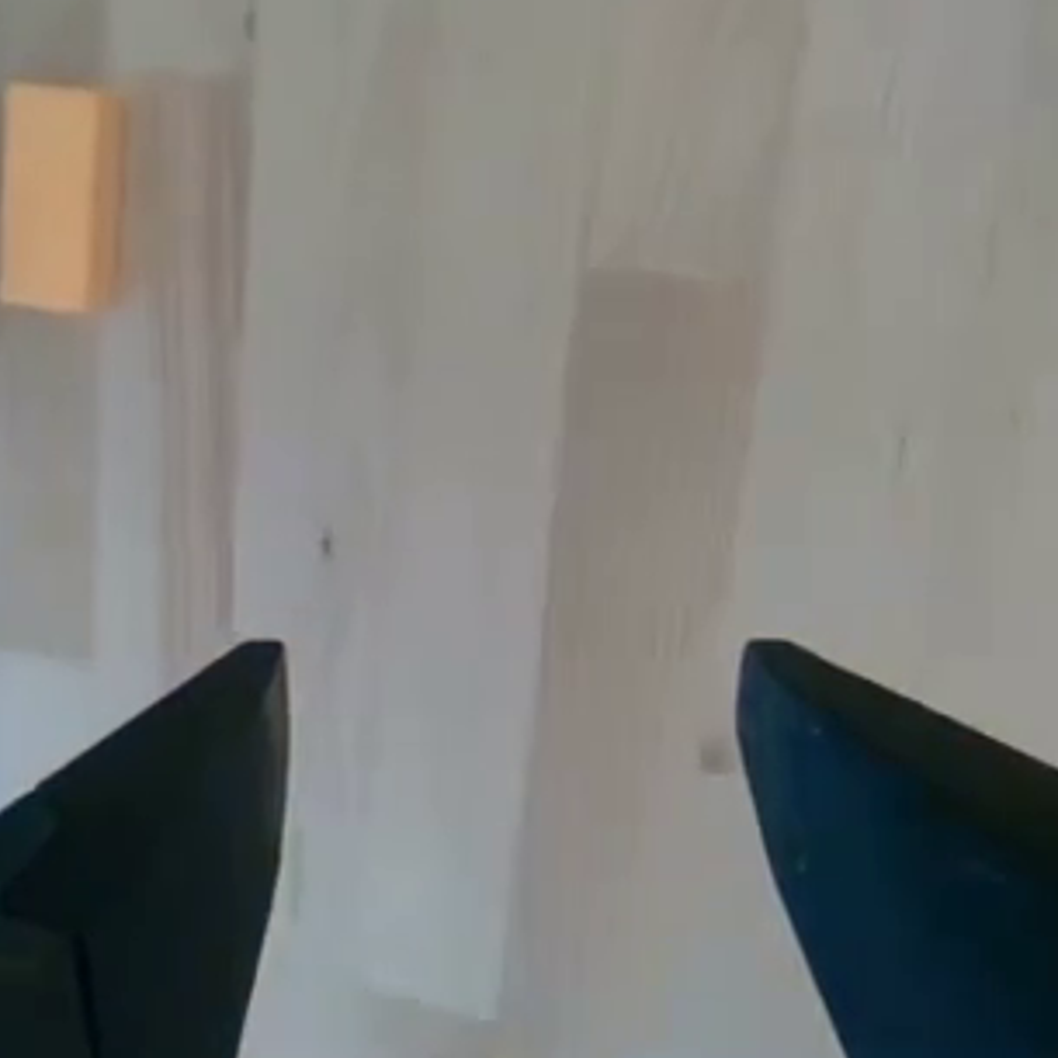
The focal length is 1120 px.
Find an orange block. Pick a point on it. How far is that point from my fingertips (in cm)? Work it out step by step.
Where the fingertips would meet: pixel (528, 701), depth: about 10.9 cm
Orange block: pixel (64, 195), depth: about 32.5 cm
Ahead = object depth - fingertip depth = 32.5 - 10.9 = 21.6 cm
Right of the fingertips: about -11.4 cm
Down from the fingertips: about -11.0 cm
Straight-line distance = sqrt(ahead^2 + right^2 + down^2) = sqrt(21.6^2 + (-11.4)^2 + (-11.0)^2) = 26.8 cm
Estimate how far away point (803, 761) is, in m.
0.10
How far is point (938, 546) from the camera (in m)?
0.28
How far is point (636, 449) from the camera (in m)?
0.29
